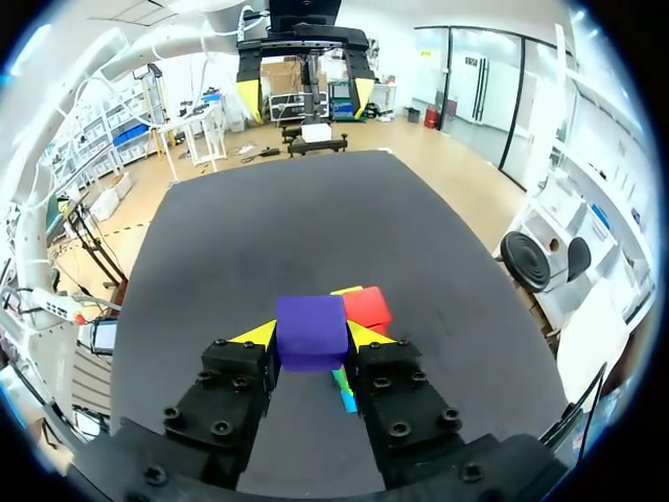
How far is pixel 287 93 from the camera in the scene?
3026 mm

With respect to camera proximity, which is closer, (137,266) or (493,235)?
(137,266)

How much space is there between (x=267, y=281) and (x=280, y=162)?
1.259 ft

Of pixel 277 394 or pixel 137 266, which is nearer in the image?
pixel 277 394

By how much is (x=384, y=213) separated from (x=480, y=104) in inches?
153.88

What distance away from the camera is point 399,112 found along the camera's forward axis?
13.179ft

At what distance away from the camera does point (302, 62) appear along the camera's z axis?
175.9 centimetres

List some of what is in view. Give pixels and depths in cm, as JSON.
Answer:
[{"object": "purple cube", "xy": [310, 331], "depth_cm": 8.3}, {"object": "red cube", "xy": [368, 307], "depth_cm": 14.9}]

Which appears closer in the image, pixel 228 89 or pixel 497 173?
pixel 497 173

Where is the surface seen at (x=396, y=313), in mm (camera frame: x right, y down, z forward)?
(101, 92, 269)

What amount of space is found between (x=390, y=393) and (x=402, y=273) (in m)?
0.27

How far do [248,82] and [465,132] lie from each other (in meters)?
4.33

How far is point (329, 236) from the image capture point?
0.37 meters

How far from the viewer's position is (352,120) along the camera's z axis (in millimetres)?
3509

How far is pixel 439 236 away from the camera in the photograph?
36.7 cm

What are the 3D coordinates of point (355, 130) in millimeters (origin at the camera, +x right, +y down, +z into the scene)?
(567, -1780, 3131)

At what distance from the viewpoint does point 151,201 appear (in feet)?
6.30

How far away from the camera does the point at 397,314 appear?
0.27m
